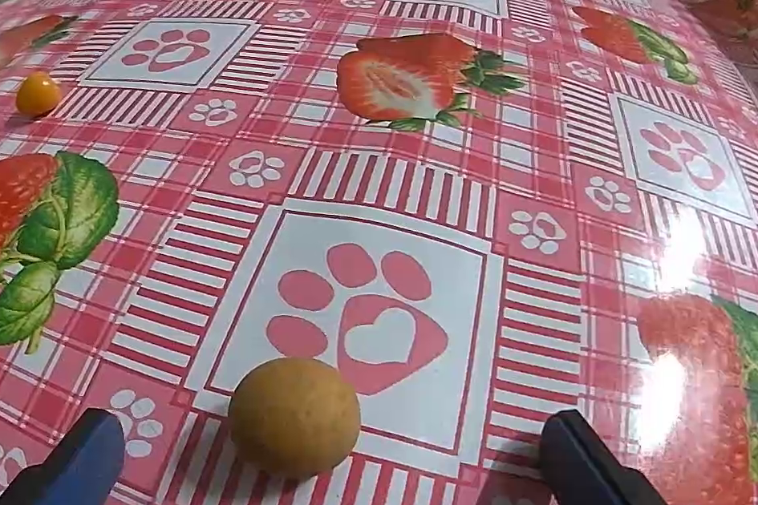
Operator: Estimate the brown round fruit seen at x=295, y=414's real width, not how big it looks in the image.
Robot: About 27 millimetres, judging by the image.
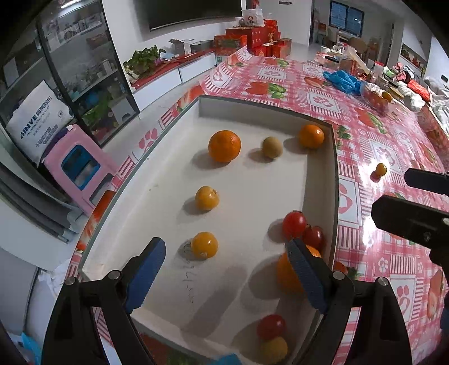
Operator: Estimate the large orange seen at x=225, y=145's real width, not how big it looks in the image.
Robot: About 37 millimetres, judging by the image.
